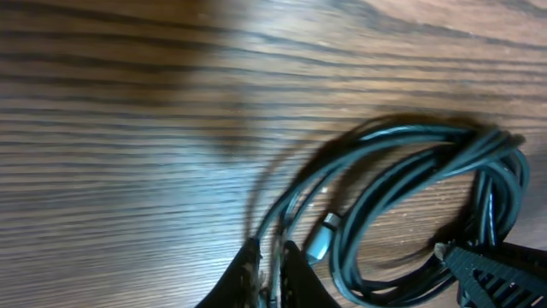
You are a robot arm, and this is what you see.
Prompt: Depth to the coil @ (411, 162), please. Measure in centimeters.
Response: The coil @ (411, 162) sits about 12.3 centimeters away.

Prompt: How much more depth does the spot at (105, 222) have than the spot at (97, 118), in centimeters?
Response: The spot at (105, 222) sits 2.4 centimeters further back.

Prompt: For the log: distance between the coil @ (411, 162) and the spot at (309, 18), in centimeters?
Response: It comes to 7.8 centimeters.

Prompt: farther from camera: the spot at (311, 89) than the silver plug @ (320, 245)?
Response: No

Prompt: Compute the depth of the spot at (261, 31) in camera coordinates. Measure in centimeters.
Response: 8.2 centimeters.

